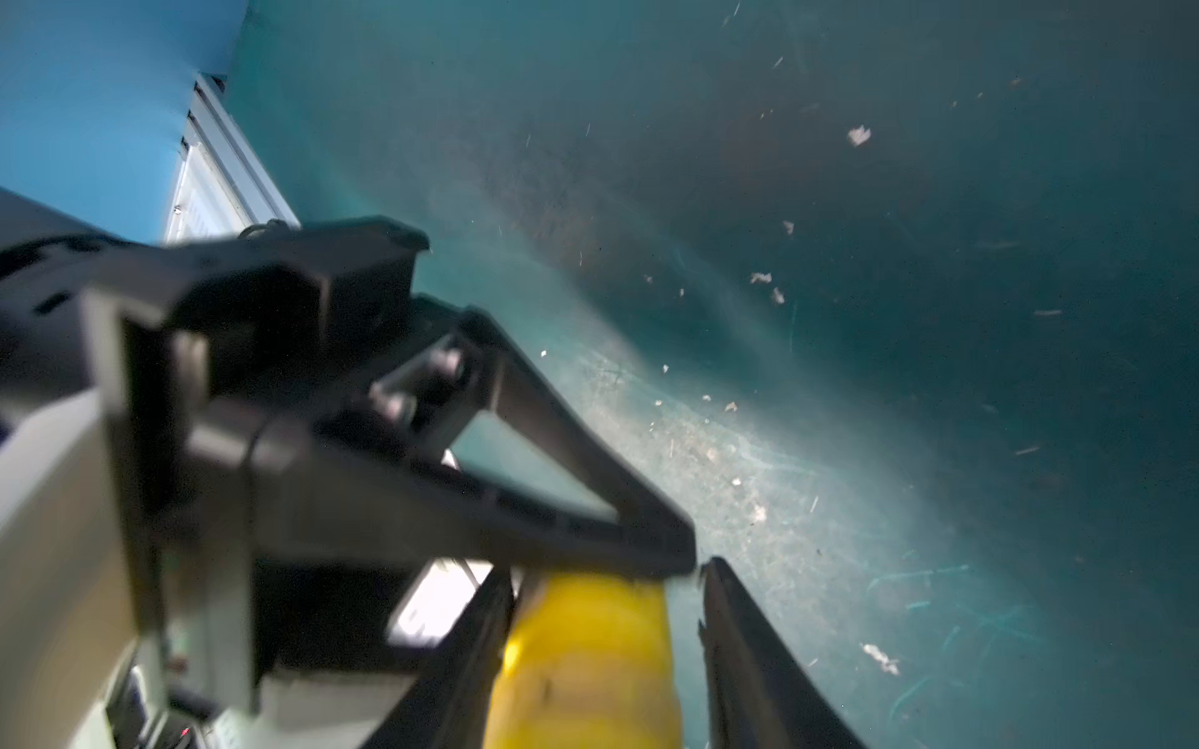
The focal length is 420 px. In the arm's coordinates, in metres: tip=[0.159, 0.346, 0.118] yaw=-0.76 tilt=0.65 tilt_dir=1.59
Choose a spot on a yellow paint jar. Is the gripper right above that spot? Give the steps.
Yellow paint jar: at (584, 661)
Going straight down, the gripper lands at: (602, 591)
Gap right in the picture ≈ 0.008 m (as if seen from straight overhead; perspective puts the point's pixel left of the landing spot)
Gap up in the picture ≈ 0.001 m
Picture right, in the arm's axes = (cos(yaw), sin(yaw)) = (cos(-0.76), sin(-0.76)) = (0.725, -0.689)
Picture up, in the arm's axes = (-sin(yaw), cos(yaw)) = (0.689, 0.725)
Move = gap right × picture right + gap up × picture up = 0.008 × (0.725, -0.689) + 0.001 × (0.689, 0.725) = (0.006, -0.005) m
Goal = tip + move = (0.159, 0.346) + (0.006, -0.005) = (0.165, 0.341) m
Length of the move = √(0.006² + (-0.005)²) = 0.008 m
Lined up (within 0.02 m)? 0.008 < 0.02, so yes
